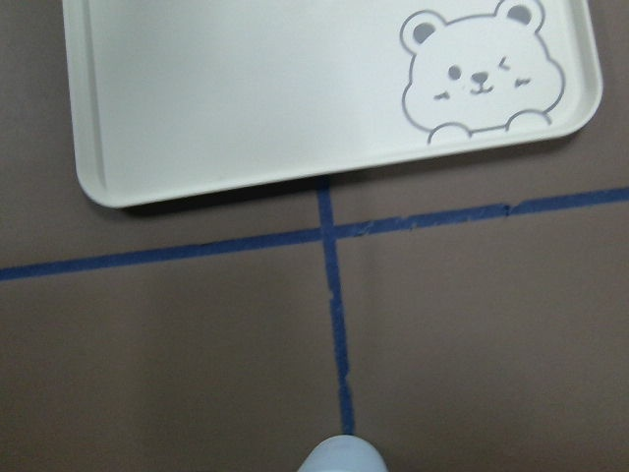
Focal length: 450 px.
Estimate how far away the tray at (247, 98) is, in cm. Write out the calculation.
Actual size ≈ 39.0 cm
Opposite edges: (71, 104), (599, 104)
Size in the image = 599 − 71 = 528 px
Distance from the camera = focal length × actual size ÷ size in the image = 450 × 39.0 ÷ 528 = 33.2 cm
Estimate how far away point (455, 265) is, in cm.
32.1
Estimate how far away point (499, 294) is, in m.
0.316
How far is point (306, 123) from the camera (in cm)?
33.8
